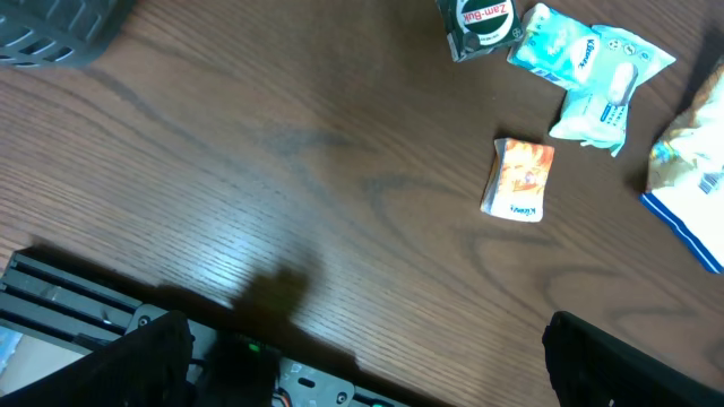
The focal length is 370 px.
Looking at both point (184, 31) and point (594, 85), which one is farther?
point (594, 85)

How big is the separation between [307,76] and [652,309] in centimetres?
44.5

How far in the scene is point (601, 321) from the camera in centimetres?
39.6

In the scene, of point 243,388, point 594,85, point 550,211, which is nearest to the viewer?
point 243,388

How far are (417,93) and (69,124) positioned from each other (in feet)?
1.001

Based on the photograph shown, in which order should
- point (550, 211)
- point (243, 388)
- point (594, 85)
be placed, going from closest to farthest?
point (243, 388) → point (594, 85) → point (550, 211)

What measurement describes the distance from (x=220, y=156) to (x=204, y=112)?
0.040m

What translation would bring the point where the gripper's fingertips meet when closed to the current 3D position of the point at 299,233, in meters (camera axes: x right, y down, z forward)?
(-0.060, -0.007, 0.246)

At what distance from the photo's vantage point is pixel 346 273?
0.351 metres

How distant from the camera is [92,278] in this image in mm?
305

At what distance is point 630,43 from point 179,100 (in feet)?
1.388

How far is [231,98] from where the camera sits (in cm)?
32.4

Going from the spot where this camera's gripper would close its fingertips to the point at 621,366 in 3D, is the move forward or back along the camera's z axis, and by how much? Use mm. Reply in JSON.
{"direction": "back", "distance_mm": 28}

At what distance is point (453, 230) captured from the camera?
1.192 ft

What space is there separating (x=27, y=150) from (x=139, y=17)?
0.146 m

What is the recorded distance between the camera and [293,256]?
0.342 meters

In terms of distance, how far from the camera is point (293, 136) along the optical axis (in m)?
0.334

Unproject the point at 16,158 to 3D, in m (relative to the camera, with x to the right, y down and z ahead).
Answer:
(-0.290, -0.038, 0.303)

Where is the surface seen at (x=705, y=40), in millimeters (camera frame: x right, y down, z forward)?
(366, -177, 392)

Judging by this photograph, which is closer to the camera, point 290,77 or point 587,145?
point 290,77

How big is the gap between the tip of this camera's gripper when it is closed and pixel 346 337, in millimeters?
277

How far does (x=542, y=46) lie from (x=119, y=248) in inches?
16.53

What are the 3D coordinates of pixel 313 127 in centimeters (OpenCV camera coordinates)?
(-4.7, -7.1, 33.7)

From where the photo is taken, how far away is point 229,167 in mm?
328

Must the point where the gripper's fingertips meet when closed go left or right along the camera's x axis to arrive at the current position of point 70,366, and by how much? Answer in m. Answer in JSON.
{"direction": "left", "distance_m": 0.051}

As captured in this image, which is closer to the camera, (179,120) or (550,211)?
(179,120)

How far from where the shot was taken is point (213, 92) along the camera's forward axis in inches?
12.65
